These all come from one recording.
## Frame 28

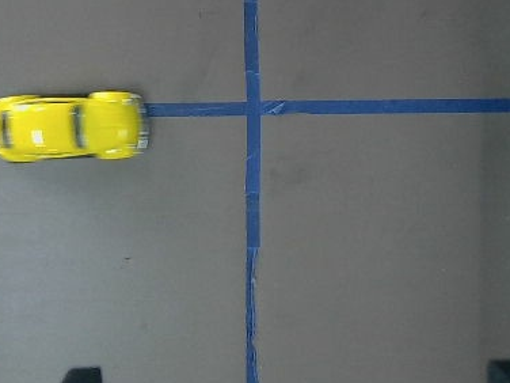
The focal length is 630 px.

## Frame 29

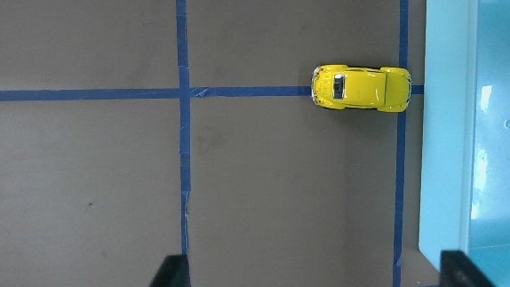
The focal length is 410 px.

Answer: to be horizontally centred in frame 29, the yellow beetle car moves left.
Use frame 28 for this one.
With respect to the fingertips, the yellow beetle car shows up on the left side of the frame.
